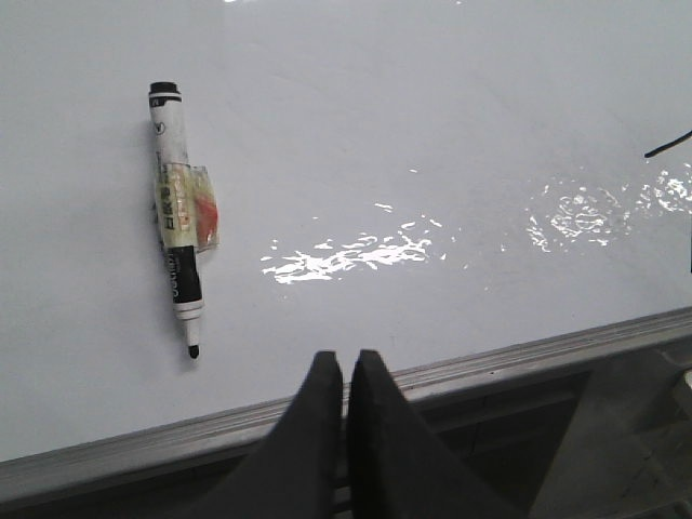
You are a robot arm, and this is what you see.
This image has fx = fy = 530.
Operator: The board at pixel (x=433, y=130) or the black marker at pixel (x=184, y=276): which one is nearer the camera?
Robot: the black marker
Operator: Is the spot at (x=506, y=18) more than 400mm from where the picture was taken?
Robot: no
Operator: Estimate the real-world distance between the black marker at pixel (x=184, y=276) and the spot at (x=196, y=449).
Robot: around 94mm
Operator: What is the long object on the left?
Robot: It is a white and black marker pen.
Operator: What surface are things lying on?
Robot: A glossy white board
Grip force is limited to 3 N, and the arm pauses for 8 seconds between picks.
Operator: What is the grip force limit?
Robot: 3 N
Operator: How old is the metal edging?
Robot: Can't tell from the photo.
